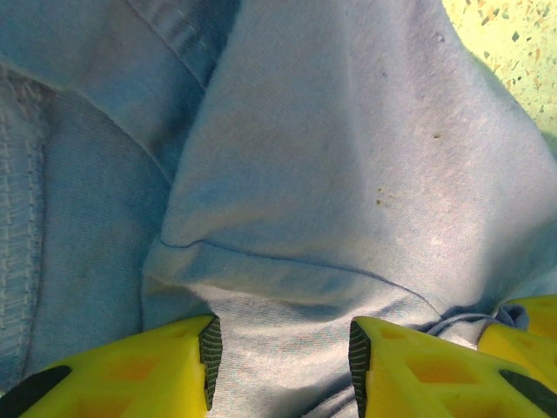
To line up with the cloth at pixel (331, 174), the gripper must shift right.
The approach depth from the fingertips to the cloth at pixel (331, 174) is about 0.017 metres.
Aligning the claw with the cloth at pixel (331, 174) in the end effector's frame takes 0.012 metres to the right and 0.040 metres up.
